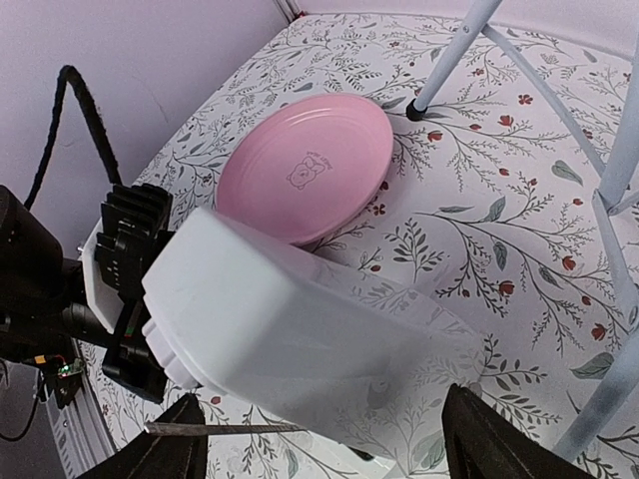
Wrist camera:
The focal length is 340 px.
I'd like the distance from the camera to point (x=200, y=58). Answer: ~23.1in
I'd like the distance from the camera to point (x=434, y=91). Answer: ~10.3in
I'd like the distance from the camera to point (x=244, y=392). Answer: ~2.2in
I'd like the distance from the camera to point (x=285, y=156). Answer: ~14.8in
